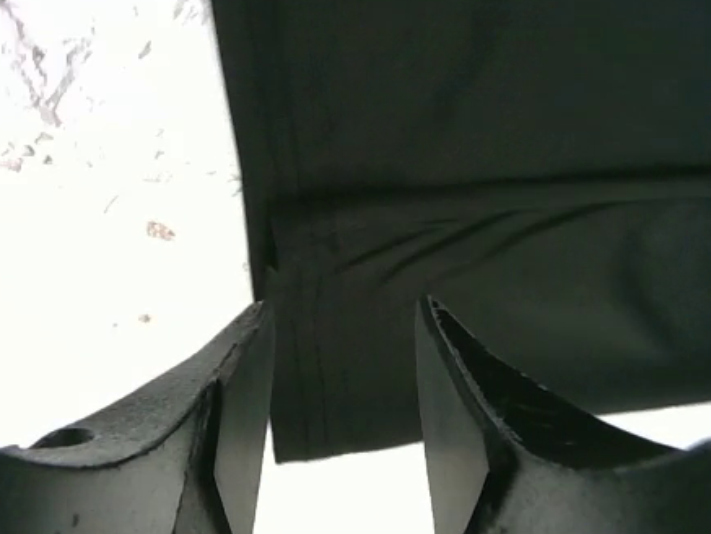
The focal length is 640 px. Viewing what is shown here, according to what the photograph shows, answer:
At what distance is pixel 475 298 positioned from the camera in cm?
22.4

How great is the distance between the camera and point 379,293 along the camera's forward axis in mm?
218

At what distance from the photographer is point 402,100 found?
0.611 feet

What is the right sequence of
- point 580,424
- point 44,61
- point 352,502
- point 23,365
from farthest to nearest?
point 352,502 → point 23,365 → point 44,61 → point 580,424

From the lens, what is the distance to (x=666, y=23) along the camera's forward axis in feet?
0.61

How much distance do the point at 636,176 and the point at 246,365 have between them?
15.6 centimetres

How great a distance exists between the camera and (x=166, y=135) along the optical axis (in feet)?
0.60

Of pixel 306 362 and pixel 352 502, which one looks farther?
pixel 352 502

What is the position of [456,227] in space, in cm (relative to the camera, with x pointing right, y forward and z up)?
(3.3, 20.9, 1.3)

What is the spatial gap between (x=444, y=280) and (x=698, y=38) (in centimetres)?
10.8

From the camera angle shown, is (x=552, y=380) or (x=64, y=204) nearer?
(x=64, y=204)

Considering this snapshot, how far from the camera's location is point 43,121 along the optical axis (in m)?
0.18

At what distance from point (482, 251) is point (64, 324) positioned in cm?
14.1

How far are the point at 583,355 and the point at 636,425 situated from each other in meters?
0.05

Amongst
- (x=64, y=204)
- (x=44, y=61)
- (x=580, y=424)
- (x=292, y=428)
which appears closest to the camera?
(x=580, y=424)

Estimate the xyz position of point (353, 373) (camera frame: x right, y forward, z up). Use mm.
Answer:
(-1, 235, -39)

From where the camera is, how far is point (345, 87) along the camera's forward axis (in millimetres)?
182

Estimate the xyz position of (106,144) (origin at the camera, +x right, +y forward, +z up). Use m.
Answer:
(-0.072, 0.182, 0.035)

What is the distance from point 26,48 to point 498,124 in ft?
0.44

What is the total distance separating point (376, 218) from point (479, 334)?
61mm

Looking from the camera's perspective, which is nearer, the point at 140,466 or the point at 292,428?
the point at 140,466

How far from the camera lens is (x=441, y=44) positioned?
7.05 inches

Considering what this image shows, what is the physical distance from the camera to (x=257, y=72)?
0.18 meters
